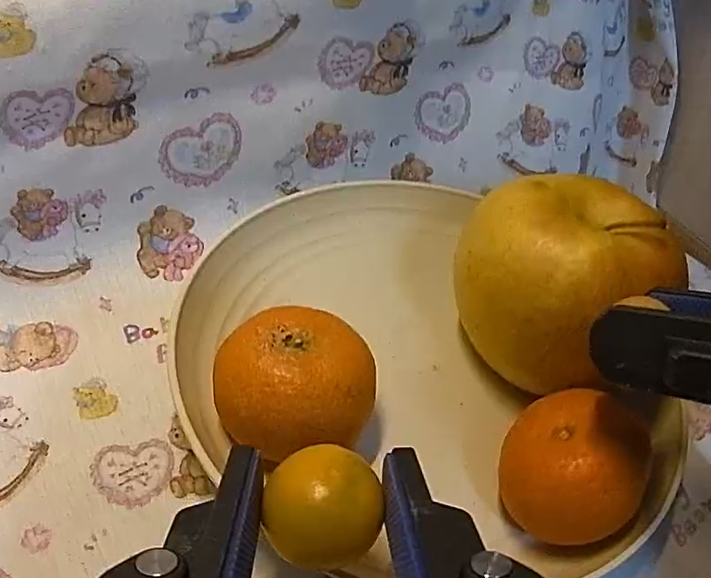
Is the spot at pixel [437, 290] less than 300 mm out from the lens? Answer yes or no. yes
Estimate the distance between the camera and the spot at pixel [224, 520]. 88 mm
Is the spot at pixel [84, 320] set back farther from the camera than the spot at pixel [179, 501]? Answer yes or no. yes
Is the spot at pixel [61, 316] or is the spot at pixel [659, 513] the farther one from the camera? the spot at pixel [61, 316]
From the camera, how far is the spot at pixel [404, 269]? 242 mm
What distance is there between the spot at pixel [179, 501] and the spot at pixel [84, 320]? 92 mm
